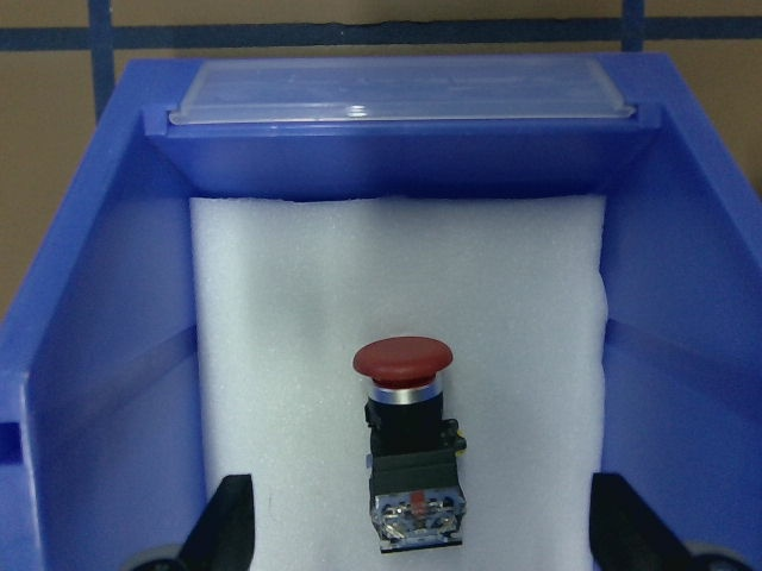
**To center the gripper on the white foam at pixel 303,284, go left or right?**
Left

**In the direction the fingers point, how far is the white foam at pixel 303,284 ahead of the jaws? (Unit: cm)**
7.4 centimetres

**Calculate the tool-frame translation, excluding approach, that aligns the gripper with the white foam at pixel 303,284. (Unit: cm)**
4.7 centimetres to the left; 5.1 centimetres up

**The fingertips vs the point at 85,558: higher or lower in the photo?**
Higher

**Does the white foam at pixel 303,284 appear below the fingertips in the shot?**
No

